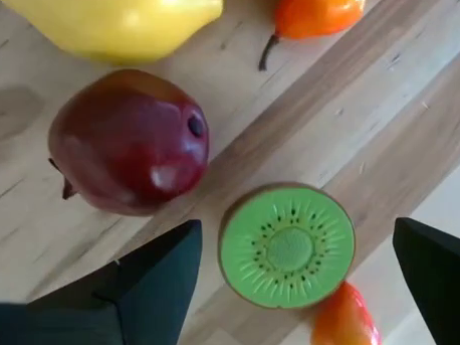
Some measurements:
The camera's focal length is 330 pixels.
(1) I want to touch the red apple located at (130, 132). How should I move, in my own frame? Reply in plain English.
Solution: My fingers reach the red apple located at (130, 132) once I move 51 millimetres left, 35 millimetres up and 7 millimetres back.
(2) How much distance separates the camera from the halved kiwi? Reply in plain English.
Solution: The depth of the halved kiwi is 116 millimetres.
